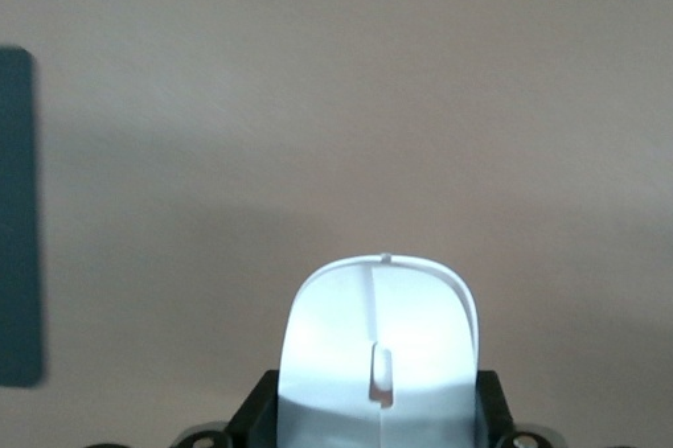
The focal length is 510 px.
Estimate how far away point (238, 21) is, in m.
0.290
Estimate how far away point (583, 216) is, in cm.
29.6
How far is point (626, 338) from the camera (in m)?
0.303
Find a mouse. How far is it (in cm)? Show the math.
Position in the image: (378, 352)
Edge pixels: (277, 391), (473, 393)
Size in the image = √((473 - 277)² + (393 - 391)²) = 196 px
Real size ≈ 5.5 cm
Distance = focal length · real size / size in the image = 510 · 5.5 / 196 = 14.3 cm
